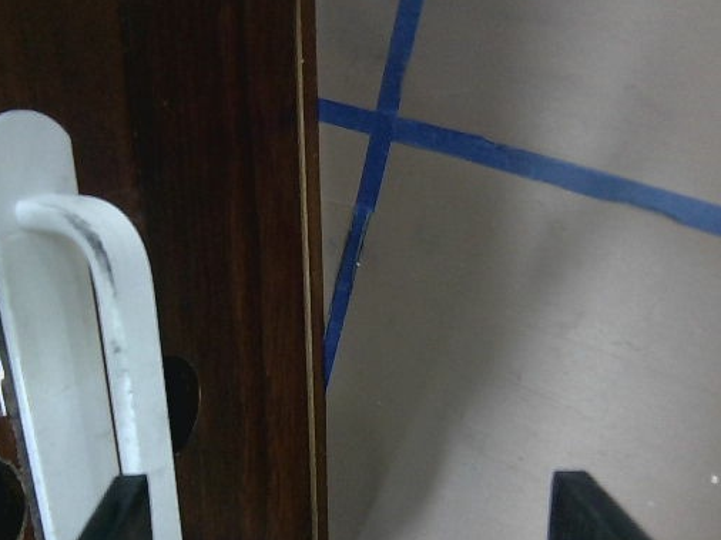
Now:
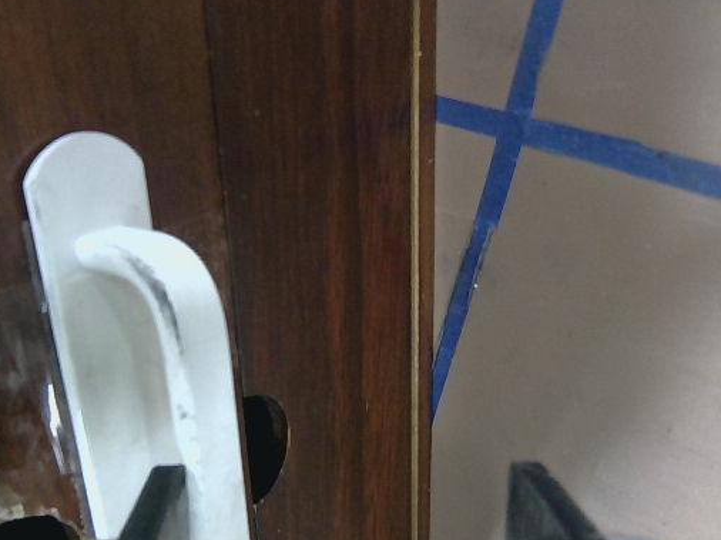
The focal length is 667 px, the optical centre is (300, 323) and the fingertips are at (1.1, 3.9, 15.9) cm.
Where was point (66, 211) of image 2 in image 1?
[6, 178]
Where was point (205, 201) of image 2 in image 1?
[123, 178]
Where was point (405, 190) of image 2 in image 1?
[294, 180]
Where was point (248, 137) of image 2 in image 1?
[158, 124]
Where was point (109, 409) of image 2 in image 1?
[43, 358]
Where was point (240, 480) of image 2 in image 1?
[165, 413]
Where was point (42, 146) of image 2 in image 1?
out of view
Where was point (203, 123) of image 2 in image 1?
[120, 110]
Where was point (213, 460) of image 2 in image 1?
[141, 391]
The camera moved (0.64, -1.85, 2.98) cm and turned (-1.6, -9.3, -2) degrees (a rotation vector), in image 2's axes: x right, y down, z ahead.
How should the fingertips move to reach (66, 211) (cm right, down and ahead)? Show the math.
Match in image 1: (6, 178)
Lens distortion: small
Corrected for the turn = (6, 178) rotated by (1.6, 9.3, 2) degrees = (131, 159)
Disparity in x = 131 - 66 = 65 px
Pixels from centre = 131 - 300 = -169 px
Depth = (focal length * move right - pixels from centre * move ahead) / disparity = (667 * 0.64 - (-169) * 2.98) / 65 = (426.88 - (-503.62)) / 65 = 930.5 / 65 = 14.3 cm
Right of the camera = (x - centre x) * depth / focal length = (66 - 300) * 14.3 / 667 = -5.0 cm
Down from the camera = (y - centre y) * depth / focal length = (211 - 323) * 14.3 / 667 = -2.4 cm
From the fingertips = (right, down, depth) - fingertips = (-5.0, -2.4, 14.3) - (1.1, 3.9, 15.9) = (-6.1, -6.3, -1.6) cm
Between the fingers? no
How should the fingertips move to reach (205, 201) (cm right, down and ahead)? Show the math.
Match in image 1: (123, 178)
Lens distortion: small
Corrected for the turn = (123, 178) rotated by (1.6, 9.3, 2) degrees = (240, 159)
Disparity in y = 159 - 201 = -42 px
Pixels from centre = 159 - 323 = -164 px
Depth = (focal length * move down - pixels from centre * move ahead) / disparity = (667 * (-1.85) - (-164) * 2.98) / (-42) = (-1233.95 - (-488.72)) / (-42) = -745.23 / (-42) = 17.7 cm
Right of the camera = (x - centre x) * depth / focal length = (205 - 300) * 17.7 / 667 = -2.5 cm
Down from the camera = (y - centre y) * depth / focal length = (201 - 323) * 17.7 / 667 = -3.2 cm
From the fingertips = (right, down, depth) - fingertips = (-2.5, -3.2, 17.7) - (1.1, 3.9, 15.9) = (-3.6, -7.1, 1.8) cm
Between the fingers? no
